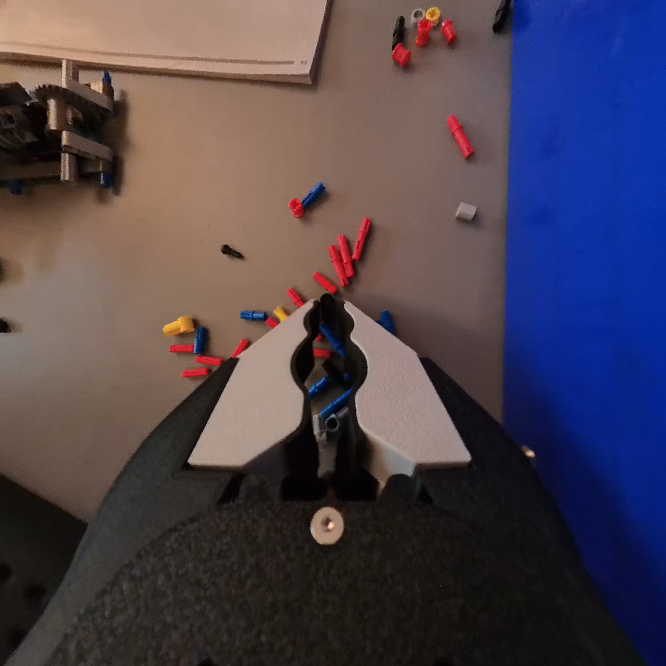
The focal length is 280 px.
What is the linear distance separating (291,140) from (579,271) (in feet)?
0.520

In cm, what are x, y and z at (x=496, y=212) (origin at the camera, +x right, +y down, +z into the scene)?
(8.6, -6.3, 14.7)

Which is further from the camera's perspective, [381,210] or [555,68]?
[381,210]

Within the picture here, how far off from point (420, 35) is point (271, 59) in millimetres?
85

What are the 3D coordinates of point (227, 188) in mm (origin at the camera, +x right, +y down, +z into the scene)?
(-63, -87, 168)

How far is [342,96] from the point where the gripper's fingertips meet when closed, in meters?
0.122

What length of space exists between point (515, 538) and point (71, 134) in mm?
262

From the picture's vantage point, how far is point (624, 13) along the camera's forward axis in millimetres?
67

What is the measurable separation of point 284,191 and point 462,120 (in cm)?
10.4

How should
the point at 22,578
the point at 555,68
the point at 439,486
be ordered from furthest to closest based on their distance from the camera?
1. the point at 22,578
2. the point at 555,68
3. the point at 439,486

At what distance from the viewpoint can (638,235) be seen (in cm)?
6.0

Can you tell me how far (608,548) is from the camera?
6.5cm

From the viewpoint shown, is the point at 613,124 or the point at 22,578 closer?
the point at 613,124

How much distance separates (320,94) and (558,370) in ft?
0.609

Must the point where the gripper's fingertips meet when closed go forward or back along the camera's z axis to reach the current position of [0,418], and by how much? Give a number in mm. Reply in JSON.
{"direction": "forward", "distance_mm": 27}

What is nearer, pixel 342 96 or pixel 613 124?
pixel 613 124

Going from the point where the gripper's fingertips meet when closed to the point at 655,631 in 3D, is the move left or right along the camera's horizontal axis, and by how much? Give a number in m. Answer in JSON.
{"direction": "right", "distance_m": 0.060}

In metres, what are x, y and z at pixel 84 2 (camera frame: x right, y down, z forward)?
(-0.164, -0.218, 0.184)

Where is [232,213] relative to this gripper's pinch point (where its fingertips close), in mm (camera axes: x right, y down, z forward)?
(-59, -56, 14)

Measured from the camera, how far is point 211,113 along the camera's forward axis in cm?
17.2

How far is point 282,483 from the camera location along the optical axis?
0.500ft

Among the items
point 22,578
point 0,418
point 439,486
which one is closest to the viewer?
point 439,486

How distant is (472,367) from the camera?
14.4 cm

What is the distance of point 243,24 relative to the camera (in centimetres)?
17.0

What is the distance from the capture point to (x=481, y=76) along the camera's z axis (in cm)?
15.1

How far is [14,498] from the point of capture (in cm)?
16.7

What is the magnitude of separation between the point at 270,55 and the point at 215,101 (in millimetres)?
42
